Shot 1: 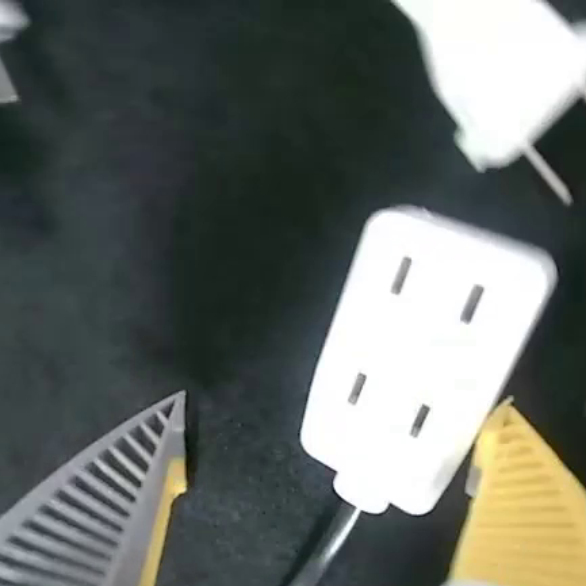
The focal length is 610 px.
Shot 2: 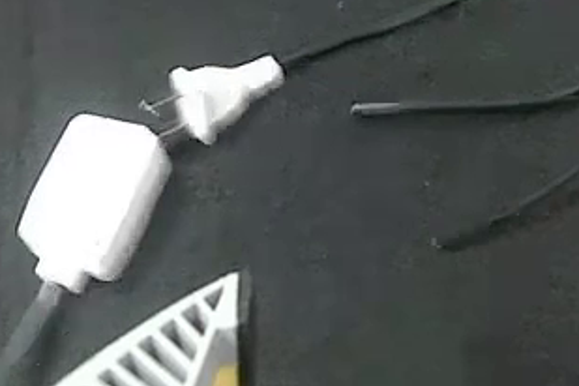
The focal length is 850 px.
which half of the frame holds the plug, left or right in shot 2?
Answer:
left
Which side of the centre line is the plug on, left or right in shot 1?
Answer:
right
